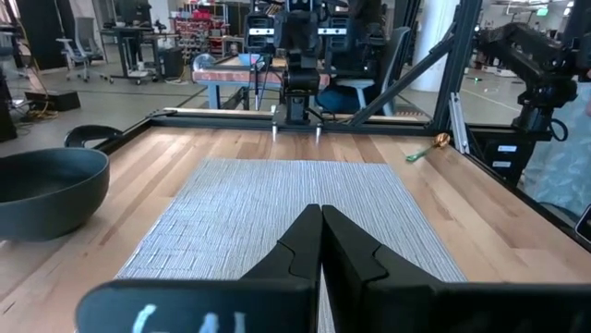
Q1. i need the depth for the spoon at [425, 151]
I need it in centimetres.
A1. It's roughly 66.2 centimetres from the lens.

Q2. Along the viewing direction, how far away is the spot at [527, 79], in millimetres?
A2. Depth: 717 millimetres.

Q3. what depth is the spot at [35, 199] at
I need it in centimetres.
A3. 30.0 centimetres.

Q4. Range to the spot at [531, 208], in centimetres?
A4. Depth: 45.6 centimetres.

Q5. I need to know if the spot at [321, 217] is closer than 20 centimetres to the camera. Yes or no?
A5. Yes.

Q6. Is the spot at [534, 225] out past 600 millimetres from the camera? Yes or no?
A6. No.

